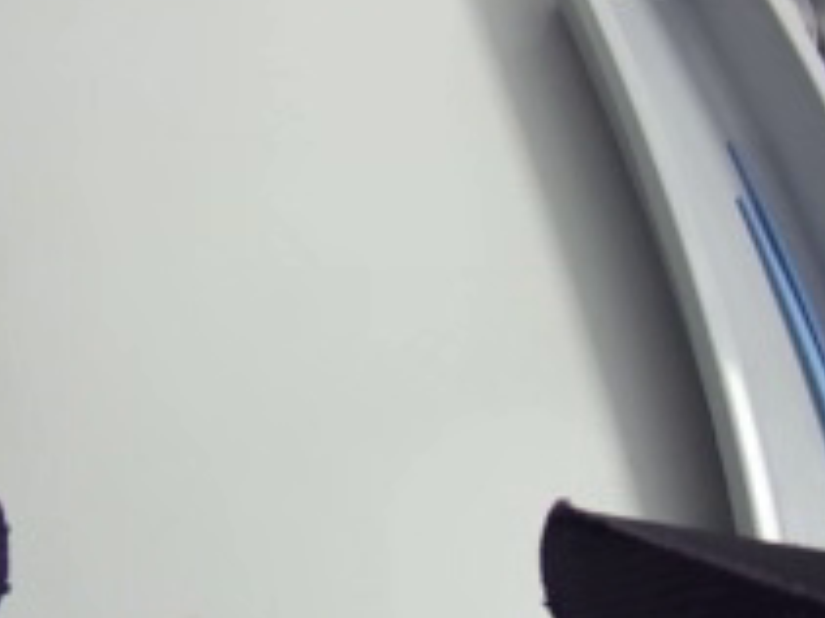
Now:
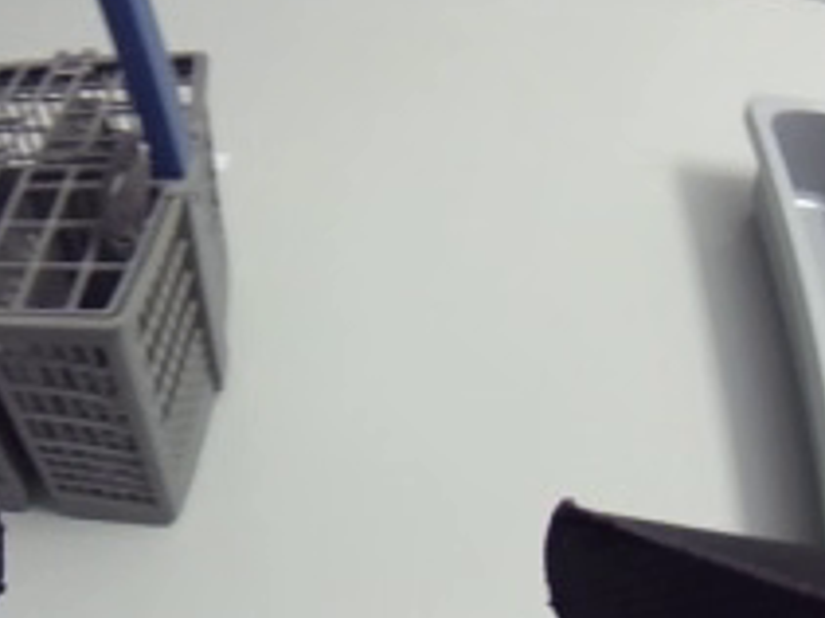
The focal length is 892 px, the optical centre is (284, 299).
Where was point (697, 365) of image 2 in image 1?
[517, 192]
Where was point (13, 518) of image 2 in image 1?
out of view
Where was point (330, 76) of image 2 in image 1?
out of view
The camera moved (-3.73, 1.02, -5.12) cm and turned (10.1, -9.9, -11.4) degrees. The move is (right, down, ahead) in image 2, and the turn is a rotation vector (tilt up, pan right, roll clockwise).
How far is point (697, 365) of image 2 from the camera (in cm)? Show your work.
In image 1: (517, 192)
Lens distortion: too large to triangulate
Depth ≈ 36.6 cm
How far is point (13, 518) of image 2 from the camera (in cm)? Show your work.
In image 1: out of view, so can't triangulate
Depth ≈ 34.0 cm
